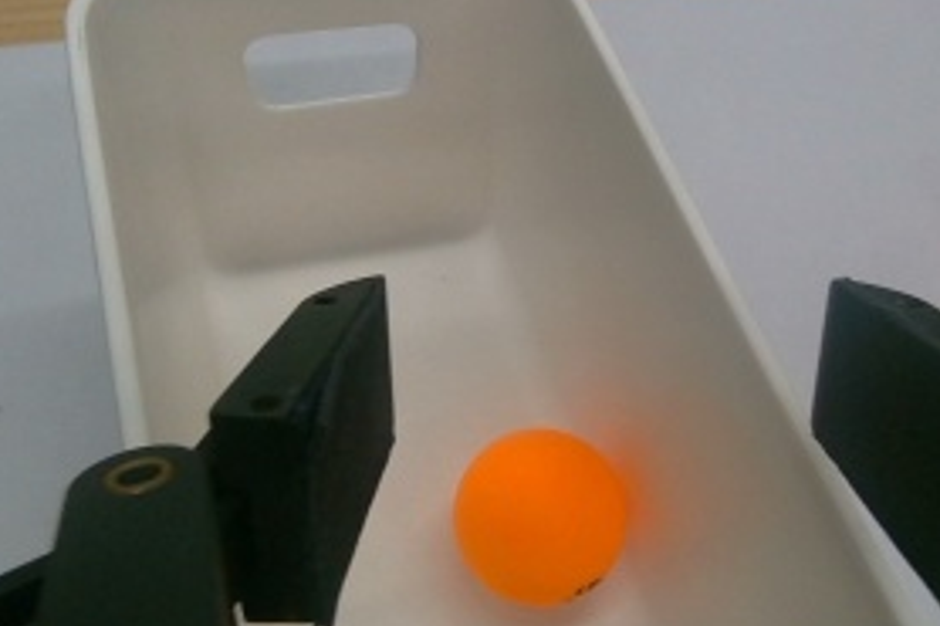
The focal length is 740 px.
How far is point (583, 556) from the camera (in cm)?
17.0
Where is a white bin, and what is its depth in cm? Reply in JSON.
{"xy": [475, 181], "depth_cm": 21.7}
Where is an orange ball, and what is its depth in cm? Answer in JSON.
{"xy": [542, 512], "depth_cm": 17.0}
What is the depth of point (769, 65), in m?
0.307
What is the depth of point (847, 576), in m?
0.110
